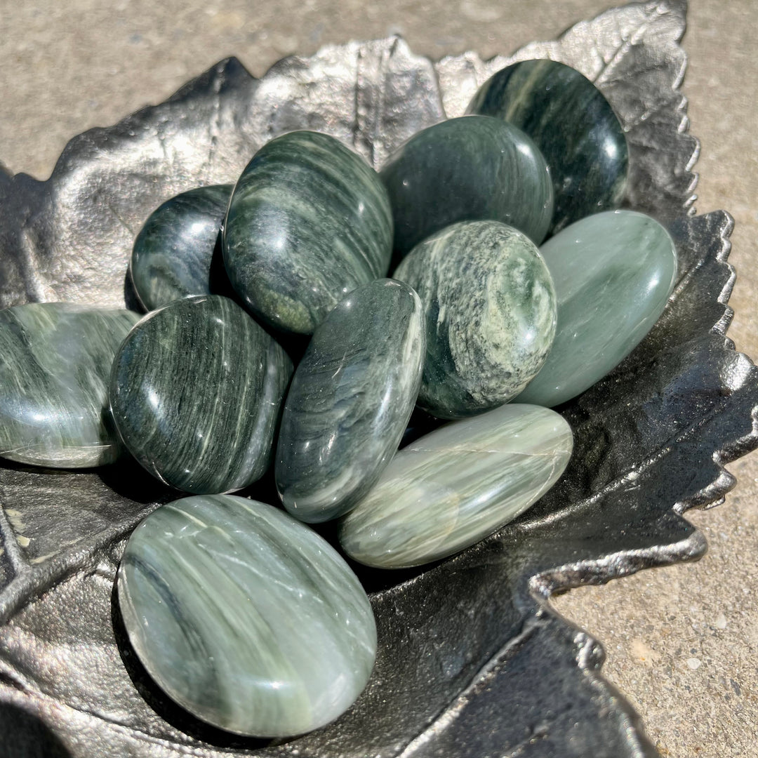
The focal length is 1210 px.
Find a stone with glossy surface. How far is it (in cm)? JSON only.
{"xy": [245, 615], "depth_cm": 19.3}
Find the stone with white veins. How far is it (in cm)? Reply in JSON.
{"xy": [351, 399], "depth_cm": 20.3}
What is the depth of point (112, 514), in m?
0.218
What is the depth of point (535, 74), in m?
0.260
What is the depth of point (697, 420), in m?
0.222
